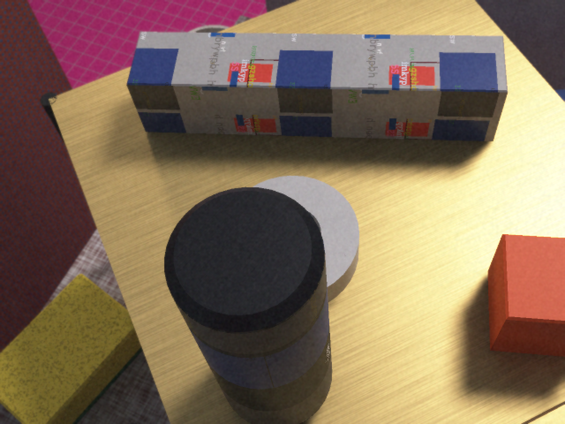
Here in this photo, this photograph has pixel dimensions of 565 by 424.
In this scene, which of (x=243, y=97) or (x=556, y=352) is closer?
(x=556, y=352)

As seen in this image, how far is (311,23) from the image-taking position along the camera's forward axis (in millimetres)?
461

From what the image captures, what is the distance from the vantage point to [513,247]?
0.32 metres

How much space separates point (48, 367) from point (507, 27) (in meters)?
0.53

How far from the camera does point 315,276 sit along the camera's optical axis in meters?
0.23

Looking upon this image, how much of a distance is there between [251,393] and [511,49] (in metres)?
0.28

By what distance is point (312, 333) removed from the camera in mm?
249

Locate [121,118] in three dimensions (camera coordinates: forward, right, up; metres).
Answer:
(0.434, -0.098, 0.057)

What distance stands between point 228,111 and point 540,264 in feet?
0.61

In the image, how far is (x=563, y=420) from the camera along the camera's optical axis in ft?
1.69

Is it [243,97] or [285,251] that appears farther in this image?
[243,97]

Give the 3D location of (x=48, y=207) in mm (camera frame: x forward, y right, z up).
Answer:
(1163, -380, 8)

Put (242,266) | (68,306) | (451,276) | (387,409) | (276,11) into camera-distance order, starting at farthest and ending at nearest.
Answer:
(68,306) > (276,11) > (451,276) > (387,409) > (242,266)

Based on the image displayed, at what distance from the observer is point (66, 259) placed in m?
1.27

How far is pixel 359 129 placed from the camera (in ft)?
1.33

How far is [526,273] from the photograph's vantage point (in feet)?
1.04

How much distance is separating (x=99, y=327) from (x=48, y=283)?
29.10 inches
